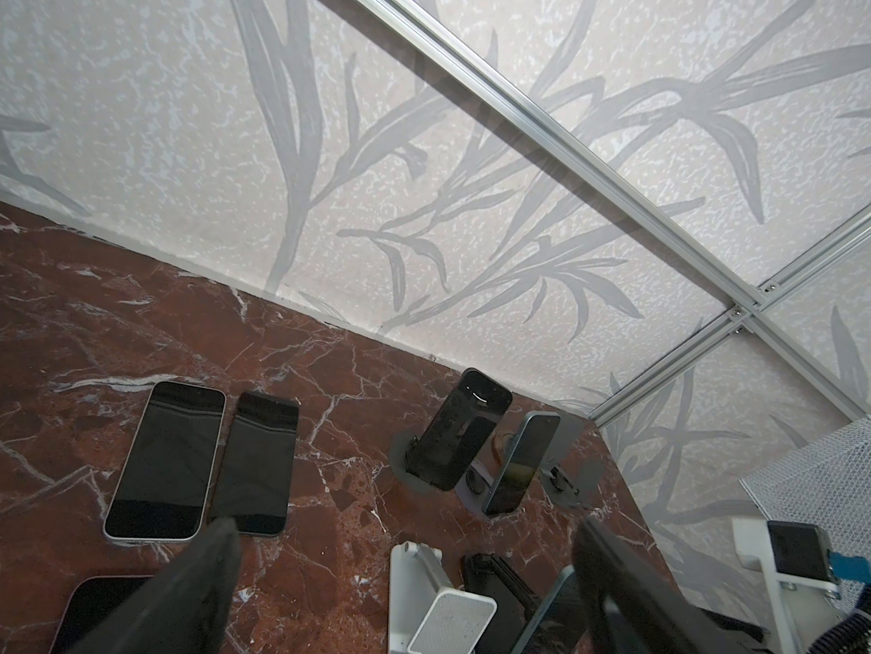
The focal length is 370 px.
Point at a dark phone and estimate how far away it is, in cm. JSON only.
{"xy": [252, 492], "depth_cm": 37.4}
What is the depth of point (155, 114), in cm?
43.6
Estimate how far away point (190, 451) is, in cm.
36.5
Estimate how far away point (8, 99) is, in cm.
41.0
